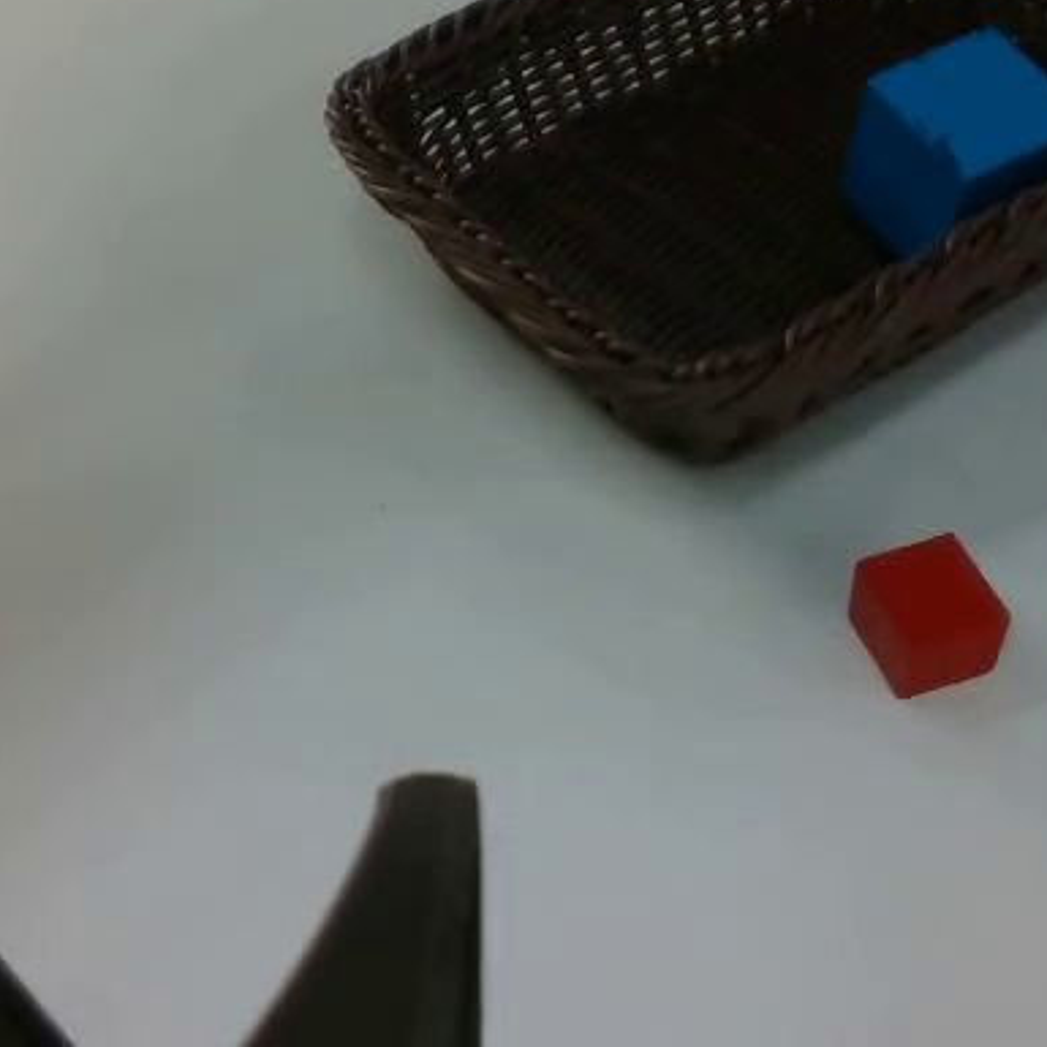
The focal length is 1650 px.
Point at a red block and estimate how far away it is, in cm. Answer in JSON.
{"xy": [925, 610], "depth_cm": 43.9}
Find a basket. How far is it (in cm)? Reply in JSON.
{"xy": [610, 142], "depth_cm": 59.1}
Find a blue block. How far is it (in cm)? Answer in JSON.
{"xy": [966, 123], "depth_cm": 50.5}
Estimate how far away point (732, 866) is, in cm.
42.1
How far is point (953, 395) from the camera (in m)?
0.523
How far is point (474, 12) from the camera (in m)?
0.556
